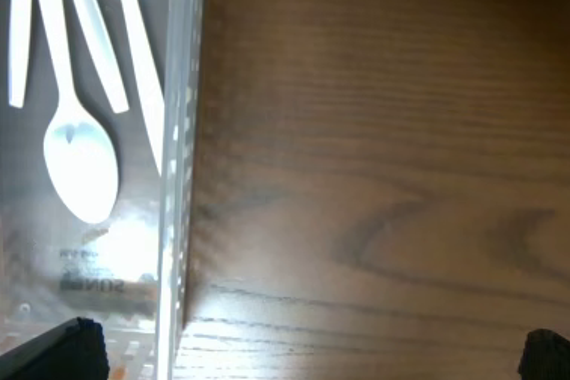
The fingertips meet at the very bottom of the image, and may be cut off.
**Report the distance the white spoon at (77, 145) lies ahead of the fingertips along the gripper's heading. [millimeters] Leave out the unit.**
170

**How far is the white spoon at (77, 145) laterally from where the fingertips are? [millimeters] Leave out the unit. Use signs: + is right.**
-123

